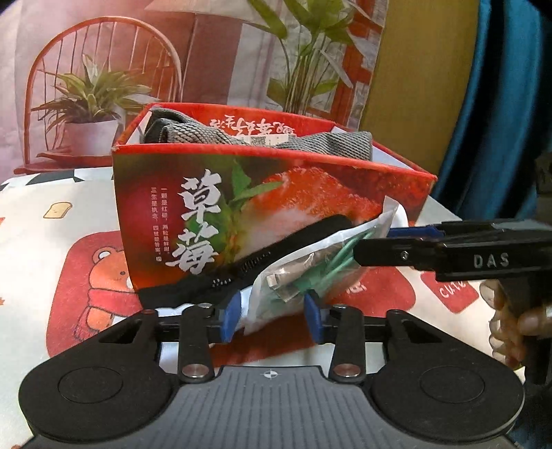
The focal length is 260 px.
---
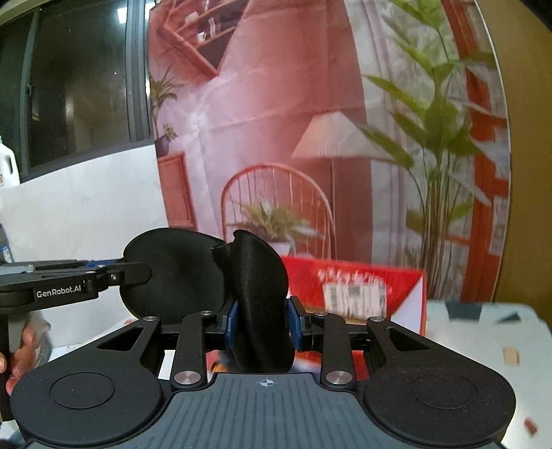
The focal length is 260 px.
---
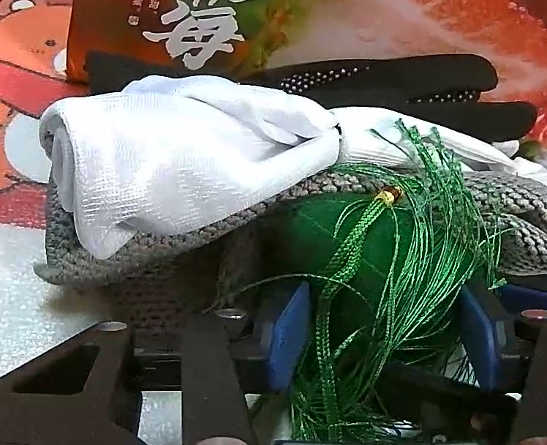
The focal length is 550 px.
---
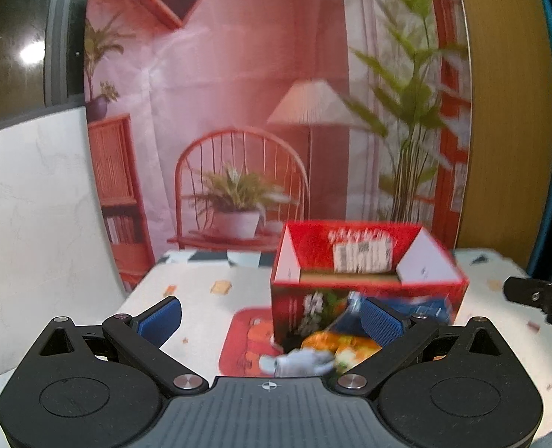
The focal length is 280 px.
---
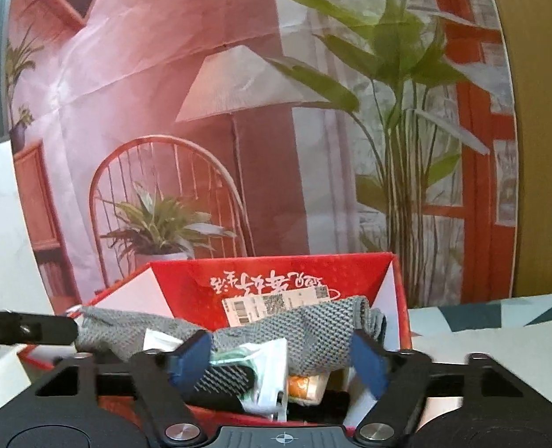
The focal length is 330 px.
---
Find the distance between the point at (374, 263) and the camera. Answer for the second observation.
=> The point at (374, 263) sits about 27.1 in away.
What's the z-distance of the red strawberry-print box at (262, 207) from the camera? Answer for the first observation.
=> 7.5 in, roughly.
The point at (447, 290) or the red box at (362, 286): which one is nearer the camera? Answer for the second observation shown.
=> I'd say the red box at (362, 286).
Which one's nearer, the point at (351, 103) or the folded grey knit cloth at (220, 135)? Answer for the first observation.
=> The closer one is the folded grey knit cloth at (220, 135).
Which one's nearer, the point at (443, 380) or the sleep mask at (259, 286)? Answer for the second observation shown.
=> The point at (443, 380) is nearer the lens.
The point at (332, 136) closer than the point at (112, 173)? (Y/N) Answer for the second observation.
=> Y.
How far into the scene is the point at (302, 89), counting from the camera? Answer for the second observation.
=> The camera is 24.3 in from the point at (302, 89).
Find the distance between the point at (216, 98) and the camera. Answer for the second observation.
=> About 30.0 in from the camera.
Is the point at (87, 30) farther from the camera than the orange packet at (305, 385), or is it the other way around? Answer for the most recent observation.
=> The point at (87, 30) is farther.
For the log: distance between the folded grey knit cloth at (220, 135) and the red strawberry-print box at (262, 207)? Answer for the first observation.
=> Estimated: 3.8 in.
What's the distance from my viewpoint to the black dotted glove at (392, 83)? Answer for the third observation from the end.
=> Approximately 8.7 in.
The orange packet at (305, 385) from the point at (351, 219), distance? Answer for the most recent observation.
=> Close to 15.0 in.
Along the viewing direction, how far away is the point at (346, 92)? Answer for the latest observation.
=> It's about 20.1 in away.
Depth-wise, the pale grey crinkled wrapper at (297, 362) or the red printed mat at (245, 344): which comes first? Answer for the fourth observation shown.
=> The closer one is the pale grey crinkled wrapper.
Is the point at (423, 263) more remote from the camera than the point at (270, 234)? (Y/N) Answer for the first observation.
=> N.
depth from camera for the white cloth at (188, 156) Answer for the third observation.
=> About 5.6 in from the camera.
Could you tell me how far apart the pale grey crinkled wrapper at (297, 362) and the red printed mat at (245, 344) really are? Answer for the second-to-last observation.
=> Around 6.6 in, point to point.
